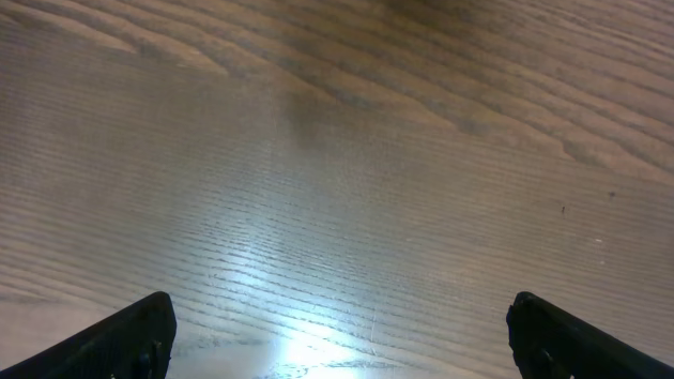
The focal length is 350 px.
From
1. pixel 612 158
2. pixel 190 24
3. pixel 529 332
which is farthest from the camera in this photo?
pixel 612 158

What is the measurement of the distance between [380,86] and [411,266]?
130mm

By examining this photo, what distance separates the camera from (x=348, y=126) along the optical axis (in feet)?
0.787

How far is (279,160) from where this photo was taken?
9.49 inches

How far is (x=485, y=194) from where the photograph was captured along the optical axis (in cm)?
25.0

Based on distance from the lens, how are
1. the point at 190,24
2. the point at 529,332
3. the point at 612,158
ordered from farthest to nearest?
1. the point at 612,158
2. the point at 190,24
3. the point at 529,332

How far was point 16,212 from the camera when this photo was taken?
9.40 inches

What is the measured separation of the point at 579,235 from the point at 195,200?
281mm

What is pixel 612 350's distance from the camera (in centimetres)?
6.2

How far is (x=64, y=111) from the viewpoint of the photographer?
23.2 cm

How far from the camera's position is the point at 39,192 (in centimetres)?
23.8

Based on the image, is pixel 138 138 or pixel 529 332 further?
pixel 138 138

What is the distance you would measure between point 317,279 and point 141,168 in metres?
0.145

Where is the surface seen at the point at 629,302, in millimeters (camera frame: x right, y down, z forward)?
(226, 87, 264)

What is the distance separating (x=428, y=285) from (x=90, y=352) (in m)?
0.227

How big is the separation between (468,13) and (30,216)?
0.332 m

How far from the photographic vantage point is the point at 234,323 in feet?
0.836

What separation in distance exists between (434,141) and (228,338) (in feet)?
0.682

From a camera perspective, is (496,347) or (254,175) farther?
(496,347)

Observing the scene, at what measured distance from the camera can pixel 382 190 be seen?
246 millimetres

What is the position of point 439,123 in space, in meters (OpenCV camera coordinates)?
(0.071, -0.046, 0.242)

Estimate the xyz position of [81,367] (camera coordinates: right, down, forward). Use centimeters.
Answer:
(-4.7, 3.3, 6.3)
